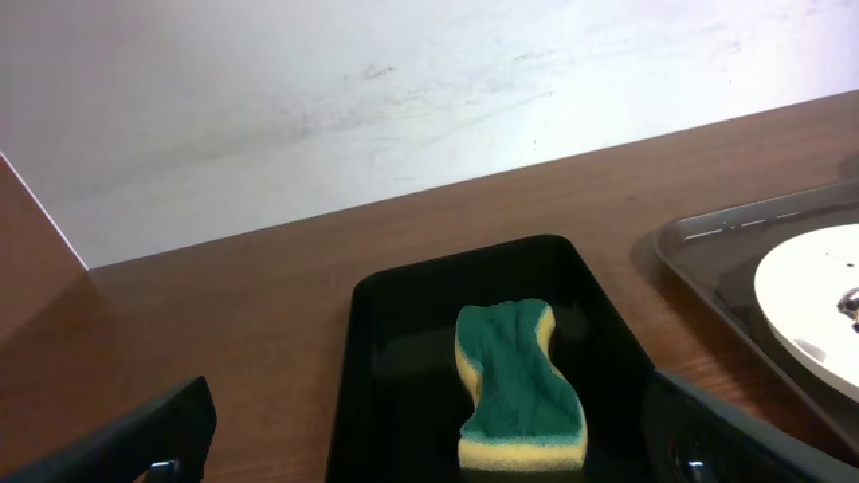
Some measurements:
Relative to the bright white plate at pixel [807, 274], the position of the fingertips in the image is lower.
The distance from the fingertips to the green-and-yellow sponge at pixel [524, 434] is 159 mm.
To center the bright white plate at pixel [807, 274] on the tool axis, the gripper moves 274 mm right and 86 mm down.
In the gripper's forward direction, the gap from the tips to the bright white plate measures 202 mm.
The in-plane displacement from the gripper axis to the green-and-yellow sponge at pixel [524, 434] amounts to 50 mm right and 120 mm down.
